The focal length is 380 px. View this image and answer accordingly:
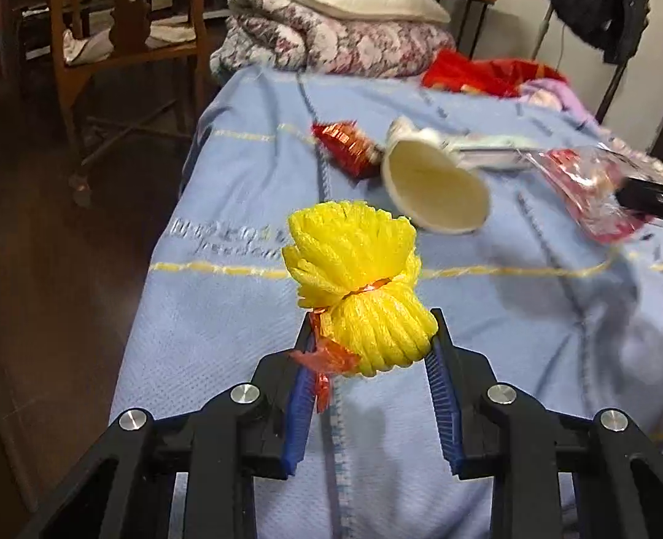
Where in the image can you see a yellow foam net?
(359, 286)

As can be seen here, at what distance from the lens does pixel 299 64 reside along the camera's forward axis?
87.3cm

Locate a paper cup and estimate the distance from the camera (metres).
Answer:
[433,188], 0.231 metres

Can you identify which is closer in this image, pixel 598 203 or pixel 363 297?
pixel 363 297

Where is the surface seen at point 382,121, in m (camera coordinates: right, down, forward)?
(0.051, -0.150, 0.362)

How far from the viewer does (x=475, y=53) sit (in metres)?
1.494

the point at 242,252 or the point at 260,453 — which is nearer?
the point at 260,453

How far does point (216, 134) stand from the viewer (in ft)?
1.013

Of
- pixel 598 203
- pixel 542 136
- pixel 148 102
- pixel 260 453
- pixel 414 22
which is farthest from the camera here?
pixel 148 102

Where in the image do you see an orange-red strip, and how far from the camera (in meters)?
(322, 363), 0.096 meters

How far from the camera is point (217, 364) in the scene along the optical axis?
166mm

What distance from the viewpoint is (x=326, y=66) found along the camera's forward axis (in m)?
0.877

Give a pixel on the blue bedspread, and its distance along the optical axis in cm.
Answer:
[528, 326], 19.5 cm

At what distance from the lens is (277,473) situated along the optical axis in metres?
0.069

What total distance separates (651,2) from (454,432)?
1.764m

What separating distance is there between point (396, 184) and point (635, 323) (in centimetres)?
19.2

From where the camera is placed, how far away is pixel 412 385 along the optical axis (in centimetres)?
16.8

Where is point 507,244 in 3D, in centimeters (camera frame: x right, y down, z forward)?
(12.5, -1.6, 24.8)

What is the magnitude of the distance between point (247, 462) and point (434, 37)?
1.422 meters

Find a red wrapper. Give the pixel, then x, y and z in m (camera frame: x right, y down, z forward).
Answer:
[347, 142], at (0.011, -0.096, 0.277)

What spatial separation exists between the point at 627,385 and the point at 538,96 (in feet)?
2.387

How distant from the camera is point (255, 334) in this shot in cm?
18.0
